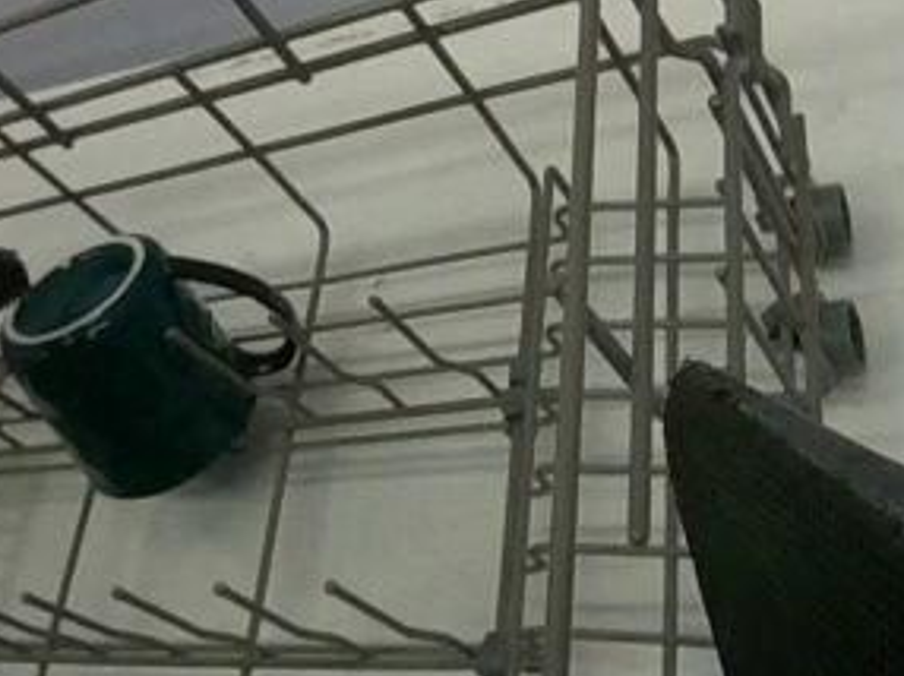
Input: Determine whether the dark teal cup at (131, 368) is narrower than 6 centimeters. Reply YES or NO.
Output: NO
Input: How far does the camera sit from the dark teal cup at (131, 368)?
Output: I'd say 20.1 inches.
